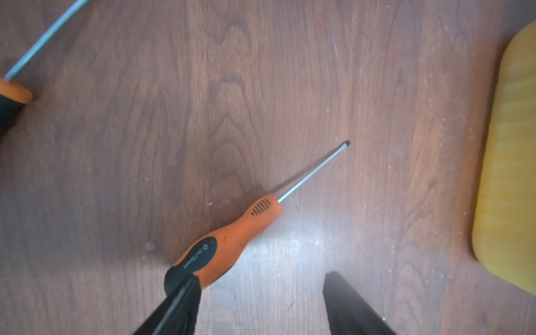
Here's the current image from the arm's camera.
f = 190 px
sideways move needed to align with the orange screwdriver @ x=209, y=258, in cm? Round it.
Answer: left by 3cm
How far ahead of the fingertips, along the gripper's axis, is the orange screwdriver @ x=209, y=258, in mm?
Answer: 14mm
